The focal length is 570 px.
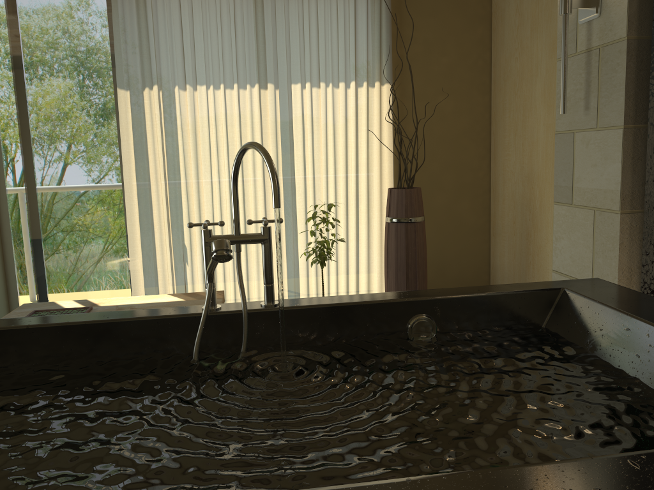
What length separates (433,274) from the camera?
3.98m

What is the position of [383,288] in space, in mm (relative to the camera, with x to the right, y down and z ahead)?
(389, 361, 3900)

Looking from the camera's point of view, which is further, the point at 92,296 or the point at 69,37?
the point at 92,296

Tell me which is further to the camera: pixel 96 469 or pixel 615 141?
pixel 615 141

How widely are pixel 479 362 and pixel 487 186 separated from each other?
270 cm

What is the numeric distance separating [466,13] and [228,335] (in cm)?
305

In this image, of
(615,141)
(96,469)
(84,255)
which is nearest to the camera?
(96,469)

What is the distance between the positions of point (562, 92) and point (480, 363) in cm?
130

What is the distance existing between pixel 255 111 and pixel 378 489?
3159 millimetres

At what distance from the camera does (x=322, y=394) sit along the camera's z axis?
1266 millimetres

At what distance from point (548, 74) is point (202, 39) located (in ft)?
6.77

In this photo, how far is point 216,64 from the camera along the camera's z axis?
3.54 meters

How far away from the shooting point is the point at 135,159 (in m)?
3.57

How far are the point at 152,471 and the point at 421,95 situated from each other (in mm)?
3262

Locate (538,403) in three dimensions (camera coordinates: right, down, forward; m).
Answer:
(0.44, 0.35, 1.19)

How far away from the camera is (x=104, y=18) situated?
142 inches

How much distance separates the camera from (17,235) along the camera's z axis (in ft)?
12.2

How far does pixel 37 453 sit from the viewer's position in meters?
1.05

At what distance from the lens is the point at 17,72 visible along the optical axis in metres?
3.58

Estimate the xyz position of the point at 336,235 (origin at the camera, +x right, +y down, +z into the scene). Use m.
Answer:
(0.07, -0.01, 3.80)

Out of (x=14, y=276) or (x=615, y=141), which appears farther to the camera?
(x=14, y=276)

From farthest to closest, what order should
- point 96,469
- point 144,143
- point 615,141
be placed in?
1. point 144,143
2. point 615,141
3. point 96,469

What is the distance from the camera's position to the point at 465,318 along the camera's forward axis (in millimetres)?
1663
